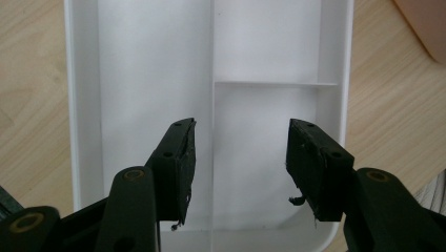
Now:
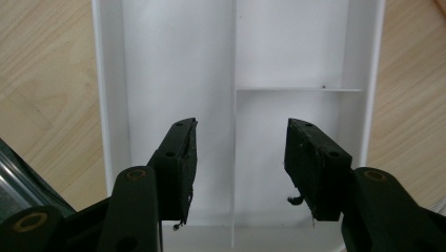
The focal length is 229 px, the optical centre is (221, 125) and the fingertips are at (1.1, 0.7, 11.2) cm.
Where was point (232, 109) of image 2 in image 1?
[211, 104]
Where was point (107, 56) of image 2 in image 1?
[79, 46]
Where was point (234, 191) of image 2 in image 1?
[212, 192]
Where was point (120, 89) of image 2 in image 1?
[92, 84]
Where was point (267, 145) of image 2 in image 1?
[246, 143]
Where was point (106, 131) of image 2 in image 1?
[75, 130]
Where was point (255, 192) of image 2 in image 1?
[235, 193]
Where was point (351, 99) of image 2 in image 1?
[327, 95]
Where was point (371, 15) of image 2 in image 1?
[342, 13]
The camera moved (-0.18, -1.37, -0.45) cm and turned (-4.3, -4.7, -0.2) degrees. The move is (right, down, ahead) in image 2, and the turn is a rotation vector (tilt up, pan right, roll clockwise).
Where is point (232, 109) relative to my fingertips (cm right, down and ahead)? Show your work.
Same point in image 1: (211, 104)
Lens distortion: small
Corrected for the turn = (211, 104) rotated by (4.3, 4.7, 0.2) degrees = (230, 87)
Shift in y = 87 − 109 = -22 px
Pixels from centre = 87 − 125 = -38 px
Depth = (focal length × move down − pixels from centre × move ahead) ÷ shift = (229 × (-1.37) − (-38) × (-0.45)) ÷ (-22) = (-313.73 − 17.1) ÷ (-22) = -330.83 ÷ (-22) = 15.0 cm
Right of the camera = (x − centre x) × depth ÷ focal length = (232 − 221) × 15.0 ÷ 229 = 0.7 cm
Down from the camera = (y − centre y) × depth ÷ focal length = (109 − 125) × 15.0 ÷ 229 = -1.0 cm
Offset = (right, down, depth) − fingertips = (0.7, -1.0, 15.0) − (1.1, 0.7, 11.2) = (-0.4, -1.7, 3.8) cm
Would closing now pinch that exact spot? no
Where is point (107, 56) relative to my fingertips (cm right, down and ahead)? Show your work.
Same point in image 1: (79, 46)
Lens distortion: small
Corrected for the turn = (79, 46) rotated by (4.3, 4.7, 0.2) degrees = (101, 30)
Shift in y = 30 − 56 = -26 px
Pixels from centre = 30 − 125 = -95 px
Depth = (focal length × move down − pixels from centre × move ahead) ÷ shift = (229 × (-1.37) − (-95) × (-0.45)) ÷ (-26) = (-313.73 − 42.75) ÷ (-26) = -356.48 ÷ (-26) = 13.7 cm
Right of the camera = (x − centre x) × depth ÷ focal length = (107 − 221) × 13.7 ÷ 229 = -6.8 cm
Down from the camera = (y − centre y) × depth ÷ focal length = (56 − 125) × 13.7 ÷ 229 = -4.1 cm
Offset = (right, down, depth) − fingertips = (-6.8, -4.1, 13.7) − (1.1, 0.7, 11.2) = (-7.9, -4.8, 2.5) cm
Would closing now pinch that exact spot? no
